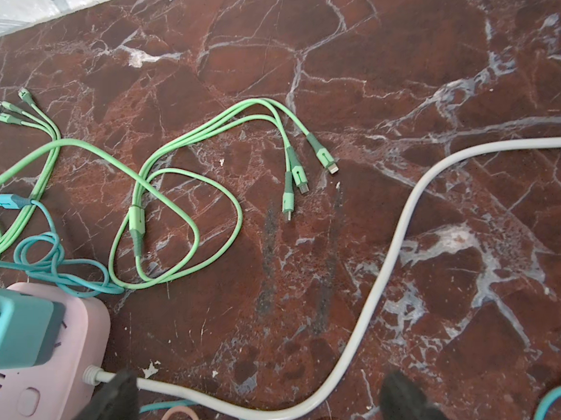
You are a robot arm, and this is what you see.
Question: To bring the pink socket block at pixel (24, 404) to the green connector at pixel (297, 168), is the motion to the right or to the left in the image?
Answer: Right.

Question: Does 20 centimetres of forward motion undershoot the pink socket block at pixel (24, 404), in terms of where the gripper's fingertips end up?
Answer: No.

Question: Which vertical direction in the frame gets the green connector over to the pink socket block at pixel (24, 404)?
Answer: Down.

